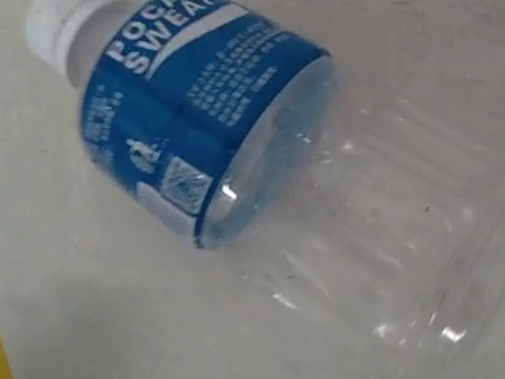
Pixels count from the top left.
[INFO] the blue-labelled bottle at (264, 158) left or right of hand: Left.
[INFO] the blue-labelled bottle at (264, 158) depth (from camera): 172 mm.
